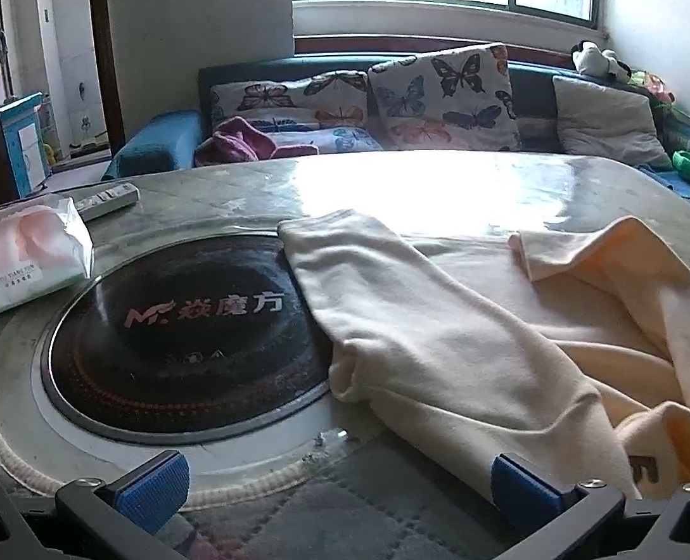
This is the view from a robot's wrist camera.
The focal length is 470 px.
does point 394,94 sit further than 250 cm away from the lens
(Y/N) Answer: N.
Would point 642,197 be farther from the viewpoint than point 606,301? (Y/N) Answer: Y.
Say whether point 357,173 is located less than 100 cm from the camera that shot this. (Y/N) Answer: Y.
Tell me how far into the scene point 415,7 sits, measured from the camera. I need it in centimetres. Answer: 233.0 cm.
